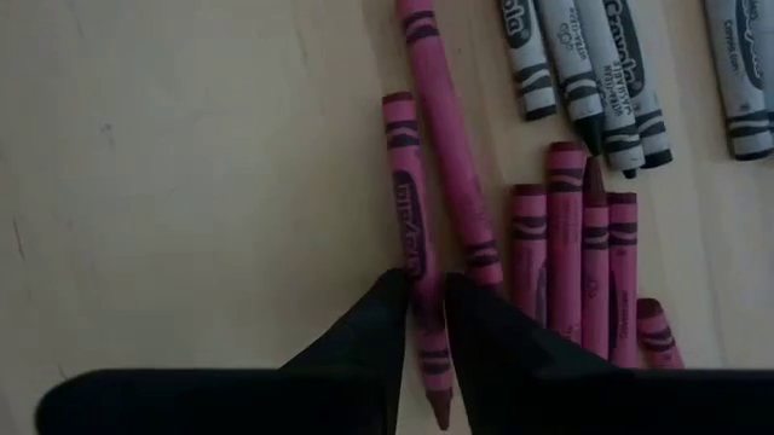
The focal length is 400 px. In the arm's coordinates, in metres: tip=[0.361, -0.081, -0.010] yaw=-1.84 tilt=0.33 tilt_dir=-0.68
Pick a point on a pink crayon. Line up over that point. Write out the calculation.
Pink crayon: at (527, 201)
Where the gripper would land: (429, 285)
Gap right in the picture ≈ 0.025 m
Gap up in the picture ≈ 0.023 m
Picture right, in the arm's axes = (cos(yaw), sin(yaw)) = (cos(-1.84), sin(-1.84)) = (-0.266, -0.964)
Picture up, in the arm's axes = (-sin(yaw), cos(yaw)) = (0.964, -0.266)
Move = gap right × picture right + gap up × picture up = 0.025 × (-0.266, -0.964) + 0.023 × (0.964, -0.266) = (0.016, -0.030) m
Target = tip + move = (0.361, -0.081) + (0.016, -0.030) = (0.377, -0.111) m
Length of the move = √(0.016² + (-0.030)²) = 0.034 m
Lined up to begin with (within 0.02 m)? 0.034 ≥ 0.02, so no
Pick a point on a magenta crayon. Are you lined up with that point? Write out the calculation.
Magenta crayon: at (654, 331)
Where the gripper would land: (429, 285)
Gap right in the picture ≈ 0.066 m
Gap up in the picture ≈ -0.014 m
Picture right, in the arm's axes = (cos(yaw), sin(yaw)) = (cos(-1.84), sin(-1.84)) = (-0.266, -0.964)
Picture up, in the arm's axes = (-sin(yaw), cos(yaw)) = (0.964, -0.266)
Move = gap right × picture right + gap up × picture up = 0.066 × (-0.266, -0.964) + (-0.014) × (0.964, -0.266) = (-0.031, -0.060) m
Target = tip + move = (0.361, -0.081) + (-0.031, -0.060) = (0.330, -0.141) m
Length of the move = √((-0.031)² + (-0.060)²) = 0.068 m
Lined up (within 0.02 m)? 0.068 ≥ 0.02, so no
